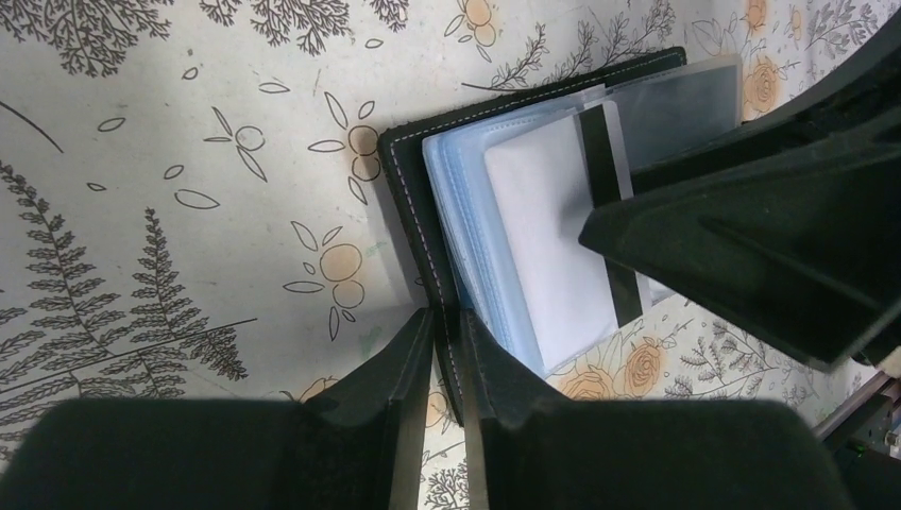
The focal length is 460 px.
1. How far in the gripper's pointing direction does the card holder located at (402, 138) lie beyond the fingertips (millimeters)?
Approx. 31 mm
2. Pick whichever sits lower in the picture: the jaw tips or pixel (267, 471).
Pixel (267, 471)
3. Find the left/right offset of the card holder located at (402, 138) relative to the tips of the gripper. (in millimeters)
13 mm left
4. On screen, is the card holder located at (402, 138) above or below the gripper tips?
Above
